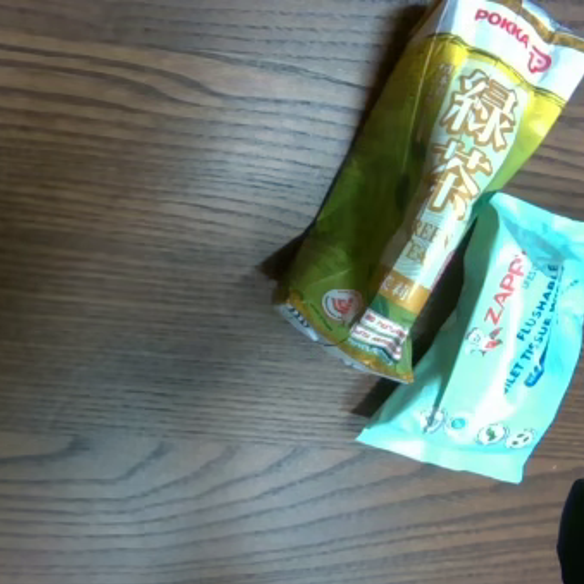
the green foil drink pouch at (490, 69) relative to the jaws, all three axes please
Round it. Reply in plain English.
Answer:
Travel 0.07 m right, 0.06 m up and 0.12 m forward.
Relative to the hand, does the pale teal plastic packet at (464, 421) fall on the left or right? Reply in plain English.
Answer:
Right for the pale teal plastic packet at (464, 421).
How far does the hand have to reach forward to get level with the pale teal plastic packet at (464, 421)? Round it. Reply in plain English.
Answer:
0.12 m forward.
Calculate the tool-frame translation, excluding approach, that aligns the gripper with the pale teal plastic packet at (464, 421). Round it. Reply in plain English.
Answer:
The sideways and vertical offset from the gripper's axis to the pale teal plastic packet at (464, 421) is 0.09 m right and 0.07 m down.
